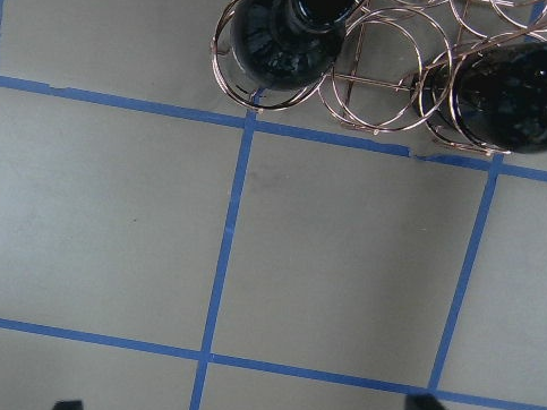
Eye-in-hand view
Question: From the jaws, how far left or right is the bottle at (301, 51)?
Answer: right 4.5 cm

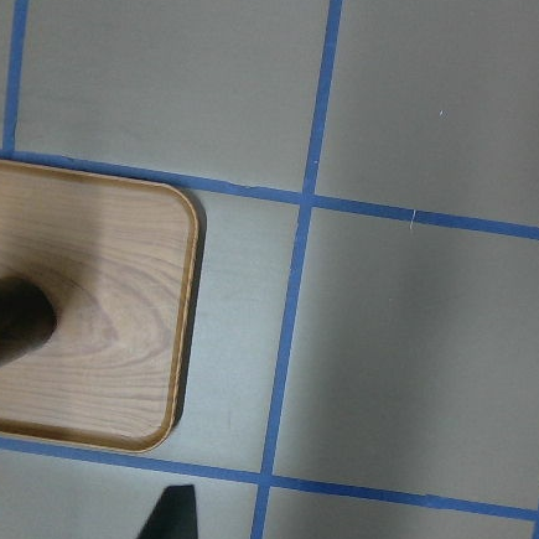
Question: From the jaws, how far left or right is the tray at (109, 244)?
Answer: left 18.6 cm

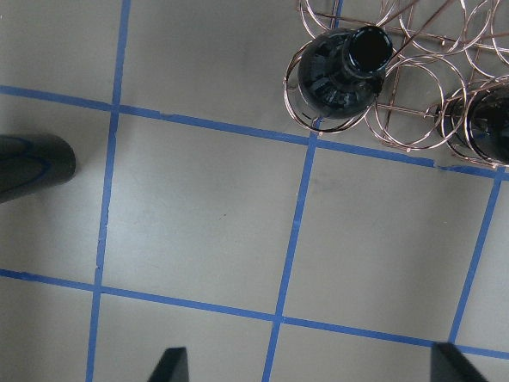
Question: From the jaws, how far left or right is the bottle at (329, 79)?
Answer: right 2.7 cm

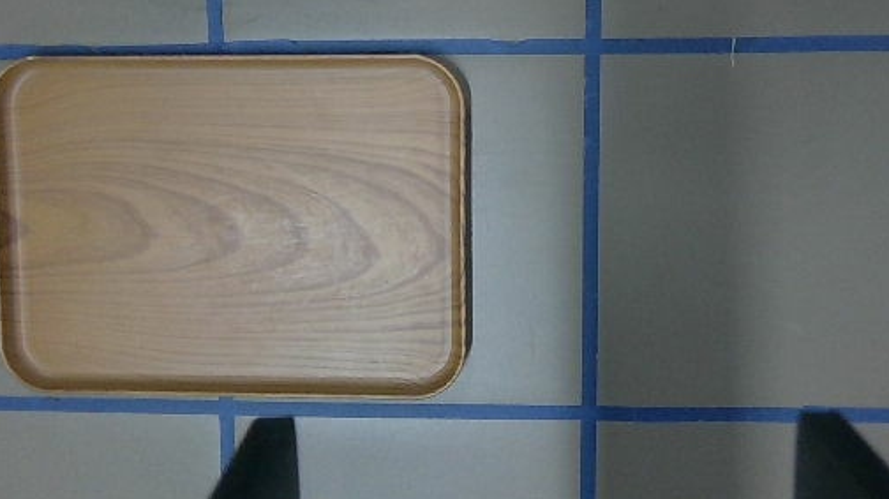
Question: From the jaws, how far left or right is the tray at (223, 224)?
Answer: left 18.0 cm

